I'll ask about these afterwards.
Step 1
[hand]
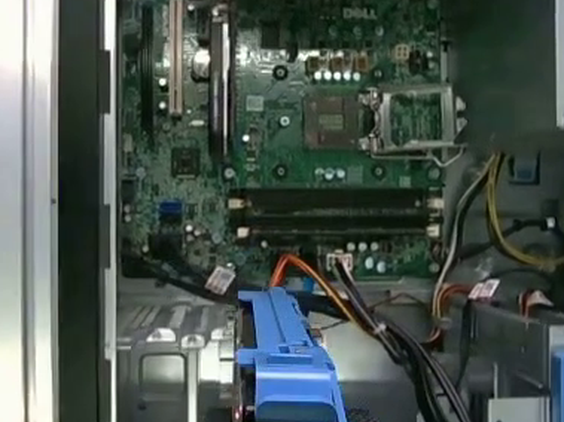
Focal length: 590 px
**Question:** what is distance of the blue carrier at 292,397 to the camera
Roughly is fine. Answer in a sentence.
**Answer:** That's 5 inches.

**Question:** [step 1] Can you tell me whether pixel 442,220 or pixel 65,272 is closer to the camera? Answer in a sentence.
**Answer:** Pretty sure it's pixel 65,272.

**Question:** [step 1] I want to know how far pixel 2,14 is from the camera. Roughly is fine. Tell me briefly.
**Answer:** 17 inches.

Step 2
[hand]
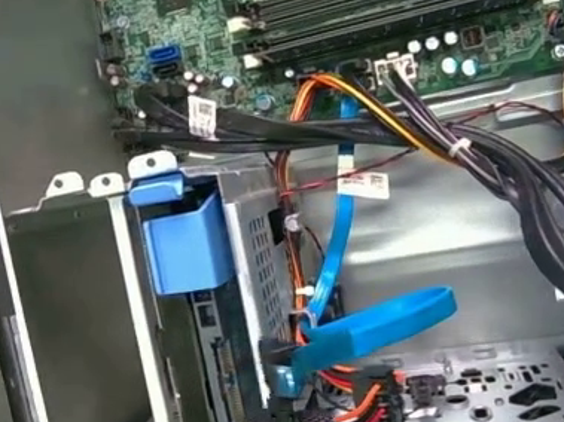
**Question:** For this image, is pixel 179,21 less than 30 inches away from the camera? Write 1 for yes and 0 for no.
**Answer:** 1

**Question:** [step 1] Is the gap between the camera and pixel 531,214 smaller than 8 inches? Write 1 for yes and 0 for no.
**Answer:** 0

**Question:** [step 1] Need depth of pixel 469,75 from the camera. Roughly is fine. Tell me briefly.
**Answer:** About 17 inches from the camera.

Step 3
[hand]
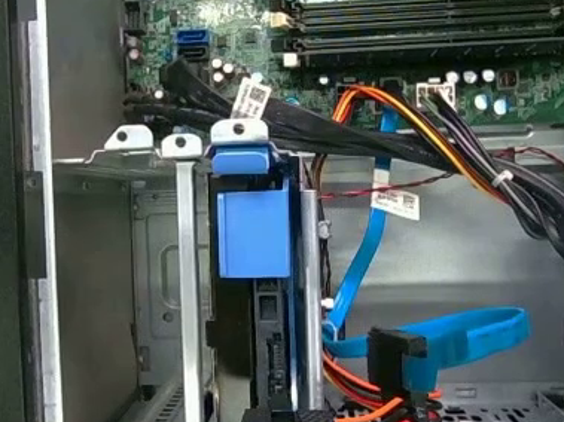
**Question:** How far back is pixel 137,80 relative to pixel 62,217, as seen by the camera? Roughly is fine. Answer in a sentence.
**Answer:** Pixel 137,80 sits 4 inches further back.

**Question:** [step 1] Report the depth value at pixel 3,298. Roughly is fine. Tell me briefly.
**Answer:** 17 inches.

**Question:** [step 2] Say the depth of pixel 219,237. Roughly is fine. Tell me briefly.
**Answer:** 8 inches from the camera.

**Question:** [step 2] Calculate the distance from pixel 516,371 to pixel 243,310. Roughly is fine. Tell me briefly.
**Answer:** Close to 7 inches.

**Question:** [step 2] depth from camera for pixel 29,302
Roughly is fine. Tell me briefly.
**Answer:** Depth: 9 inches.

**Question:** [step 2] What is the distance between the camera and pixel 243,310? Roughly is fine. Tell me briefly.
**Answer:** Approximately 8 inches.

